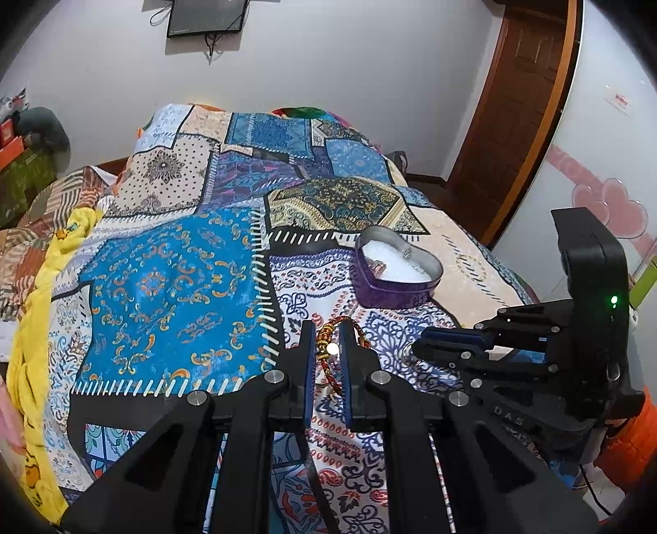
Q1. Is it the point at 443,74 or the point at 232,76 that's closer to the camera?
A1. The point at 232,76

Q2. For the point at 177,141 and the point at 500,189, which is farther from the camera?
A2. The point at 500,189

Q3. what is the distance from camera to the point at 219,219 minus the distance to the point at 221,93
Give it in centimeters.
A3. -75.7 cm

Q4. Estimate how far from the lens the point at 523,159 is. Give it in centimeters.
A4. 129.8 cm

